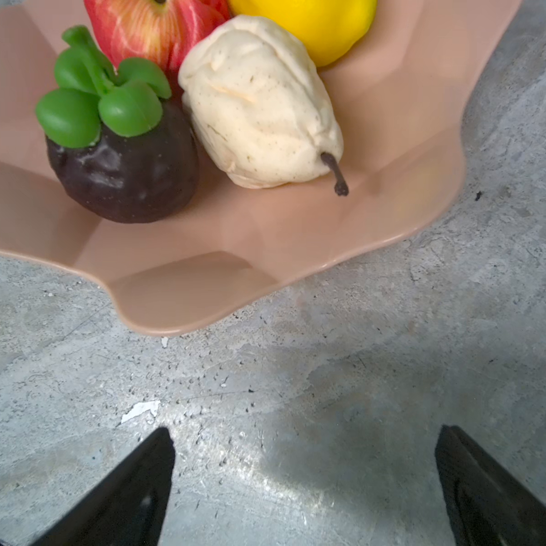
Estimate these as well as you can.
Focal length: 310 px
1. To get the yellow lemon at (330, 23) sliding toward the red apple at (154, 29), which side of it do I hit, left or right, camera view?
right
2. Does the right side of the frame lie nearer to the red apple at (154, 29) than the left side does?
no
